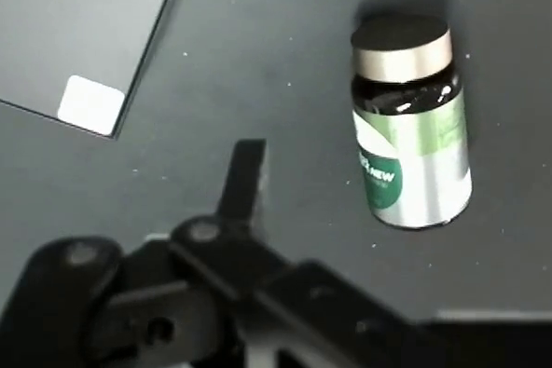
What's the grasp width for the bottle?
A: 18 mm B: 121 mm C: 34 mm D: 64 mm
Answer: D
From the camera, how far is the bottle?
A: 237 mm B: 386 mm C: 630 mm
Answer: B
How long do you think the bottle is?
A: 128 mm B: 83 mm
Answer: A
